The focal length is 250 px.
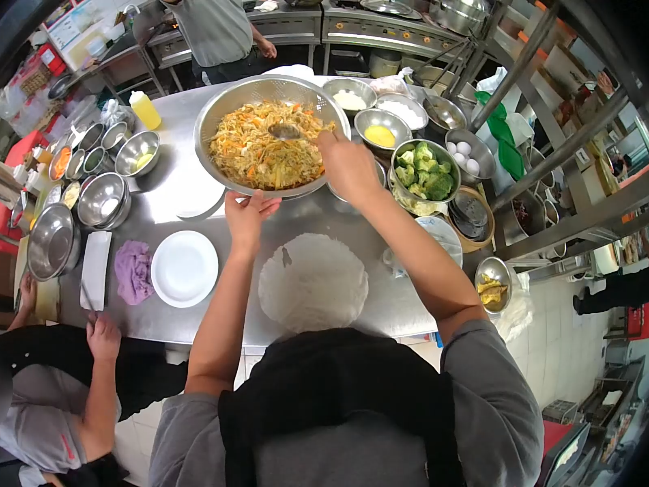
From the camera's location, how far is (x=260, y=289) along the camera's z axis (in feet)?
1.81

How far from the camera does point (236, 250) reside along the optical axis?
37.2cm

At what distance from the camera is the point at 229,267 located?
1.190 feet

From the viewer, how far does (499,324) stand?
688 mm

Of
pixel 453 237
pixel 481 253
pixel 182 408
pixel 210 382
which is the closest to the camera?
pixel 182 408

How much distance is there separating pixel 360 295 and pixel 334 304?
0.06 metres

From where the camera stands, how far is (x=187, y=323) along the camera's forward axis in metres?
0.50

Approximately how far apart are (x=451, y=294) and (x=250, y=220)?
325mm

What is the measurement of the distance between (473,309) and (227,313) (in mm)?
359

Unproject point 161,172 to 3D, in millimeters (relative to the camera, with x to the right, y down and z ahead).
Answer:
(-483, -220, 612)

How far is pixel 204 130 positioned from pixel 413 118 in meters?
0.60

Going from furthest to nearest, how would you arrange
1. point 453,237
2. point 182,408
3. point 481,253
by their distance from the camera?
point 481,253, point 453,237, point 182,408

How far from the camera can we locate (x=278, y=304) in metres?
0.54

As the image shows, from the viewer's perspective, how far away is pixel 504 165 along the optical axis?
583 millimetres

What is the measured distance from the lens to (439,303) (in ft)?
1.07

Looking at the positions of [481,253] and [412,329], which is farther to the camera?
[481,253]

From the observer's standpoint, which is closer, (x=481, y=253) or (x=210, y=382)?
(x=210, y=382)

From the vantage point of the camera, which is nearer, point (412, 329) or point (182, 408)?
point (182, 408)

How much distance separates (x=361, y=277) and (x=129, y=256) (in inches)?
24.02

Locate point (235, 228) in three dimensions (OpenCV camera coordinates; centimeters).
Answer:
(-14.3, -2.4, 38.8)

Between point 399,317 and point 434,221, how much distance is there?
245 mm

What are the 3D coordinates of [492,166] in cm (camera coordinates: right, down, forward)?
(52.5, -24.1, 62.1)

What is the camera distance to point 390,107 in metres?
0.70
